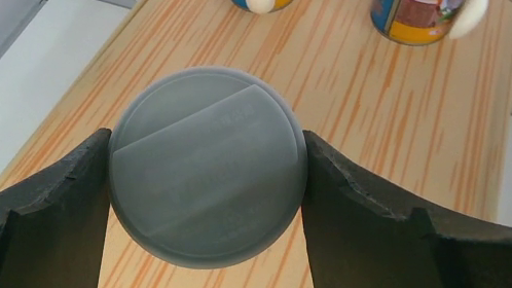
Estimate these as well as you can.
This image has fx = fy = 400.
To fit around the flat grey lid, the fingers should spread 2.4 inches.
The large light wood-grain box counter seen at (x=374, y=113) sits 11.4 inches from the camera.
